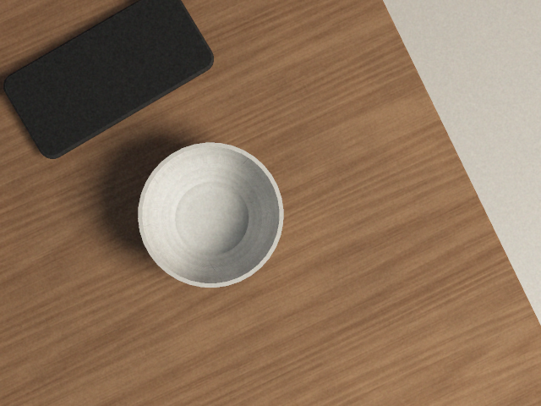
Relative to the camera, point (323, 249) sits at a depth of 86.9 cm.
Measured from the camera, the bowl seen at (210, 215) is 86.5 cm away.
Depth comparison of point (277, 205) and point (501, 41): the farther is point (501, 41).
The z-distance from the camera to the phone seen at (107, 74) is 86.7 cm.
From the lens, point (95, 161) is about 87.0 cm away.
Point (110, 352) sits 85.8 cm from the camera.
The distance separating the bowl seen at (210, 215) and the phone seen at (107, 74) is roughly 13.1 cm.
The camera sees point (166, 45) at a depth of 87.0 cm.
